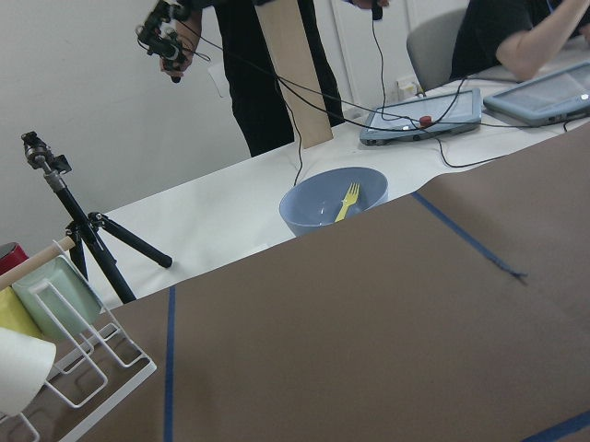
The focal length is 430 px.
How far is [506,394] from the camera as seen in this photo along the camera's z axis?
360 mm

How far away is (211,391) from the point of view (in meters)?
0.457

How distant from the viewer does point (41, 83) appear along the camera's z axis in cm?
210.1

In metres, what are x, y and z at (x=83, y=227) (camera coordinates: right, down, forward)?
(-0.362, 0.008, 0.732)

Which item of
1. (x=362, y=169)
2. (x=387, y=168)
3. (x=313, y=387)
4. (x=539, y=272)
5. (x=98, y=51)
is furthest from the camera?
(x=98, y=51)

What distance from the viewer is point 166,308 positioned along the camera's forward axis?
1.987ft

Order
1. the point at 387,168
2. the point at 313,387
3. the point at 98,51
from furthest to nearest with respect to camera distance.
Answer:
the point at 98,51
the point at 387,168
the point at 313,387

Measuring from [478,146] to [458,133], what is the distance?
0.097 metres

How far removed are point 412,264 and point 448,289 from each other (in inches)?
2.41

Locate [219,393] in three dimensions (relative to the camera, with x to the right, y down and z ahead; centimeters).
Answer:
(-8.0, 17.9, 45.1)

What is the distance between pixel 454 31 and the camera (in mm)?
1533

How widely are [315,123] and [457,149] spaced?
0.403 metres

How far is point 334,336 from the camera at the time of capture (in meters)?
0.470

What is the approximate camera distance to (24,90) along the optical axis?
209.4cm

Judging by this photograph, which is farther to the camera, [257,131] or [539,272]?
[257,131]

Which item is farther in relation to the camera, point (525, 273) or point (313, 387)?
point (525, 273)

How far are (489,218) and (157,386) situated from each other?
1.501 ft

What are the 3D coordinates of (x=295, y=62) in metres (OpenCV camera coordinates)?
(0.000, -0.421, 1.116)

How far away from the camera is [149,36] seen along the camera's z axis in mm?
963

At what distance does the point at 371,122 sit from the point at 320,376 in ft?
2.830

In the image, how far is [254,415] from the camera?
0.416 m

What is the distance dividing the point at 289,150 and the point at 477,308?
887mm

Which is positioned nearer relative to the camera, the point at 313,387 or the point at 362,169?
the point at 313,387
